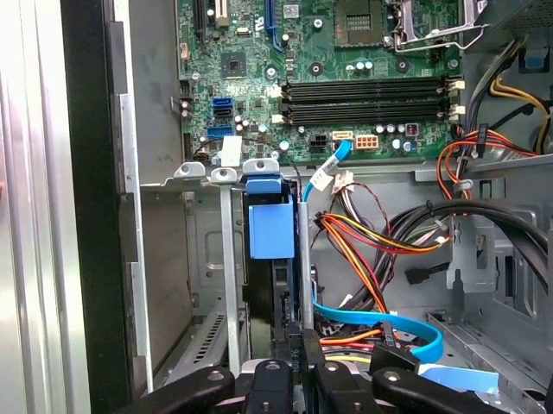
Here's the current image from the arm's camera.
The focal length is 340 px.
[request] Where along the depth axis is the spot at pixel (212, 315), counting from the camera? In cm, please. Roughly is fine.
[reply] 31 cm from the camera.
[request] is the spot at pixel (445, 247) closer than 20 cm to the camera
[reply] No.
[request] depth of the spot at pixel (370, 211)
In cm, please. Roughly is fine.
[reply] Looks like 31 cm.
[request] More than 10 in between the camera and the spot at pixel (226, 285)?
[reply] No.
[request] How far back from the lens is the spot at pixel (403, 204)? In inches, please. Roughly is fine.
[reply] About 12 in.
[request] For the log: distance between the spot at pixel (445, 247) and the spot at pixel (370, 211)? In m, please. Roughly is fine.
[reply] It comes to 0.08 m.
